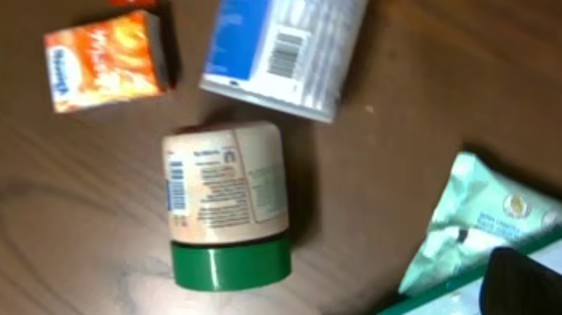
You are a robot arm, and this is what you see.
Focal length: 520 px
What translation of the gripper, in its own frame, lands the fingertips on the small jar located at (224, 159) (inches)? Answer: Right 0.2 in, down 2.4 in, forward 6.1 in
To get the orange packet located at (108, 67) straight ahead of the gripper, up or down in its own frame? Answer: Down
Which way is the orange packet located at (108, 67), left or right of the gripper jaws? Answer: Left
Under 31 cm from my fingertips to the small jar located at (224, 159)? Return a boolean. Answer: True
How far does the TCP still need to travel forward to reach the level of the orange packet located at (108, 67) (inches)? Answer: 9.1 in
